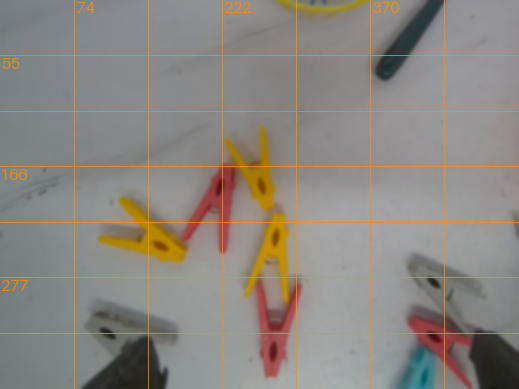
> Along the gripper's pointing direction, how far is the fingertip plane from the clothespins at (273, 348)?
0.076 m
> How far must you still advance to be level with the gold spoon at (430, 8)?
0.212 m
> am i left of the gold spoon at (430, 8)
Yes
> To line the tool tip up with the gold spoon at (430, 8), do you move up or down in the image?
Up
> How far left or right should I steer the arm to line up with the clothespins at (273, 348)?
0.021 m to the left
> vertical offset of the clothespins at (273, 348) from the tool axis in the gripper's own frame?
0.110 m down
